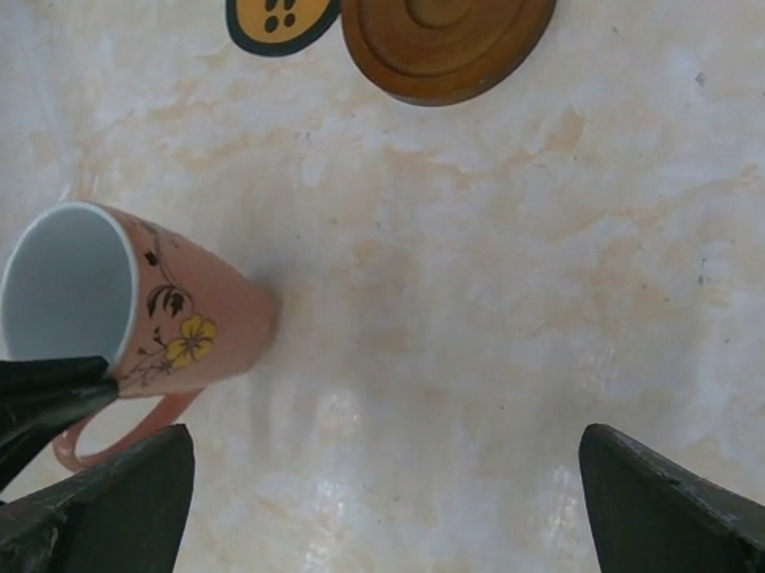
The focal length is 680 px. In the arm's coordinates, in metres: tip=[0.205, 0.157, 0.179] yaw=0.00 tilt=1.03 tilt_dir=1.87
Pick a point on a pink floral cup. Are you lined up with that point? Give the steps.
Pink floral cup: at (77, 283)
Where the gripper would land if it went straight down: (559, 422)
Offset right in the image ≈ -0.191 m
Offset up in the image ≈ 0.060 m
Image right, in the arm's axes = (cos(yaw), sin(yaw)) = (cos(0.00), sin(0.00)) = (1.000, 0.000)
Image up, in the arm's axes = (-sin(yaw), cos(yaw)) = (0.000, 1.000)
Move = offset right × image right + offset up × image up = -0.191 × (1.000, 0.000) + 0.060 × (0.000, 1.000) = (-0.191, 0.060) m
Goal = tip + move = (0.205, 0.157) + (-0.191, 0.060) = (0.014, 0.217) m
Distance to move = √((-0.191)² + 0.060²) = 0.200 m
Lined up (within 0.02 m)? 0.200 ≥ 0.02, so no
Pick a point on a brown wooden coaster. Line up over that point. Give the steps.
Brown wooden coaster: at (446, 19)
Where the gripper would land if it went straight down: (559, 422)
Offset right in the image ≈ -0.047 m
Offset up in the image ≈ 0.191 m
Image right, in the arm's axes = (cos(yaw), sin(yaw)) = (cos(0.00), sin(0.00)) = (1.000, 0.000)
Image up, in the arm's axes = (-sin(yaw), cos(yaw)) = (0.000, 1.000)
Move = offset right × image right + offset up × image up = -0.047 × (1.000, 0.000) + 0.191 × (0.000, 1.000) = (-0.047, 0.191) m
Goal = tip + move = (0.205, 0.157) + (-0.047, 0.191) = (0.158, 0.348) m
Distance to move = √((-0.047)² + 0.191²) = 0.197 m
Lined up before moving (within 0.02 m)? 0.197 ≥ 0.02, so no
